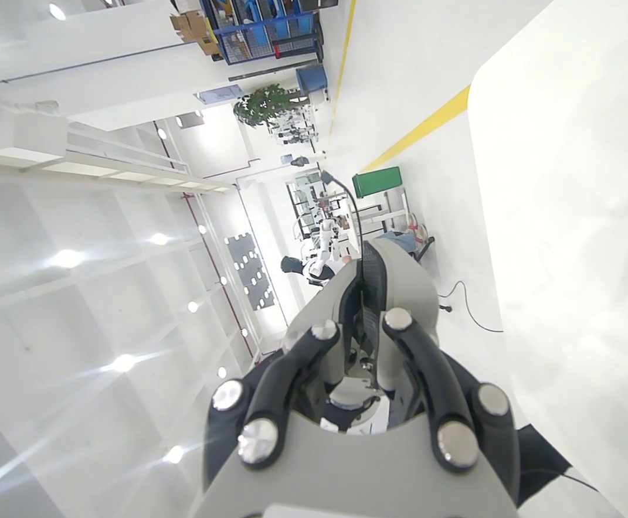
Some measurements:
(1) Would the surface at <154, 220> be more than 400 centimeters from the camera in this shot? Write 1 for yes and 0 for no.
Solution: 1
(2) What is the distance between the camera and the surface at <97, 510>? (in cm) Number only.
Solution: 372
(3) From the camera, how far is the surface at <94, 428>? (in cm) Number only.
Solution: 407
